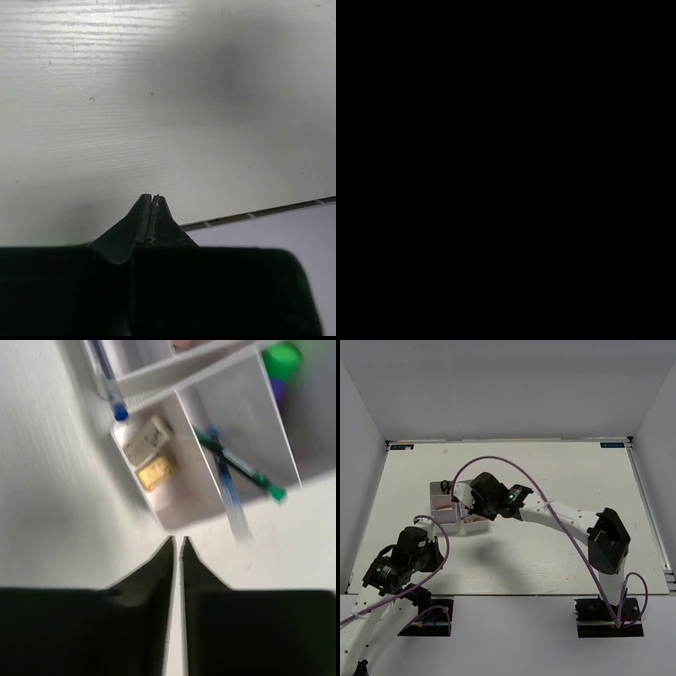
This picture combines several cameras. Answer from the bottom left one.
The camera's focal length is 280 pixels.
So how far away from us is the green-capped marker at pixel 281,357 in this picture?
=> 18.3 centimetres.
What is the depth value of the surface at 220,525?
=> 30.4 centimetres.
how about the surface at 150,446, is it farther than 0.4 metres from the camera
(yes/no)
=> No.
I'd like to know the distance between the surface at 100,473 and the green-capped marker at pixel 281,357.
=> 17.9 centimetres.
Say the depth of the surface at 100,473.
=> 26.7 centimetres.
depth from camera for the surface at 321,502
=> 33.0 centimetres.
